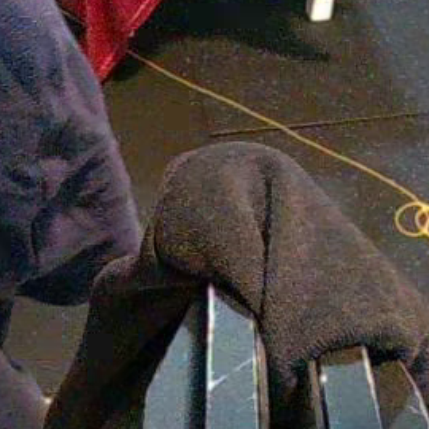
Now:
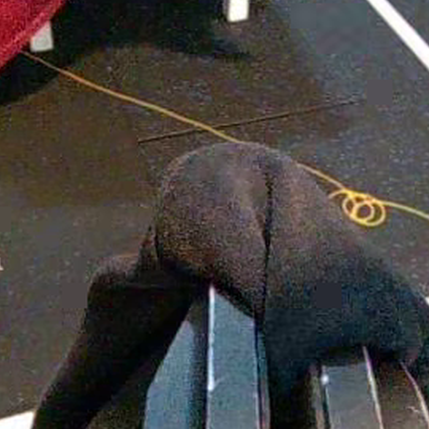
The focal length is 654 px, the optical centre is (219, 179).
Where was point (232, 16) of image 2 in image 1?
[315, 16]
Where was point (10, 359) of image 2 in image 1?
[72, 340]
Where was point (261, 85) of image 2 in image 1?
[340, 87]
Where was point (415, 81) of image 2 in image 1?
out of view
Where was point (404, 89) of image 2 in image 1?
out of view
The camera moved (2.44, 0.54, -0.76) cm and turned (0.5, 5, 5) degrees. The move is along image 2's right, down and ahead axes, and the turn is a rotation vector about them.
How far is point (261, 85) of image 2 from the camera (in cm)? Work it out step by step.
Same point in image 1: (340, 87)
Lens distortion: small
Corrected for the turn = (340, 87) rotated by (-0.5, -5, -5) degrees = (274, 86)
Shift in x = 274 - 261 = 13 px
Pixels from centre = 274 - 219 = 55 px
Depth = (focal length * move right - pixels from centre * move ahead) / shift = (654 * 2.44 - 55 * (-0.76)) / 13 = (1595.76 - (-41.8)) / 13 = 1637.56 / 13 = 126.0 cm
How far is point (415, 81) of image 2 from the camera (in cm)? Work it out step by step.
Same point in image 1: out of view, so can't triangulate
Depth: about 130.3 cm
